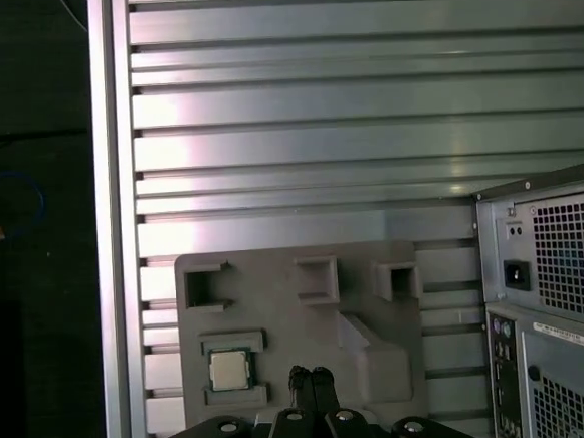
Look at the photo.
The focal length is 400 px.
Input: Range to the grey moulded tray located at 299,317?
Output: Roughly 35.6 centimetres.
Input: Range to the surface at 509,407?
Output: Roughly 32.7 centimetres.
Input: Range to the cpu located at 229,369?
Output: Roughly 33.8 centimetres.
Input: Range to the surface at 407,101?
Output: Roughly 37.9 centimetres.
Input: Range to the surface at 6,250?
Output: Roughly 119.7 centimetres.
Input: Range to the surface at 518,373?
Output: Roughly 30.9 centimetres.
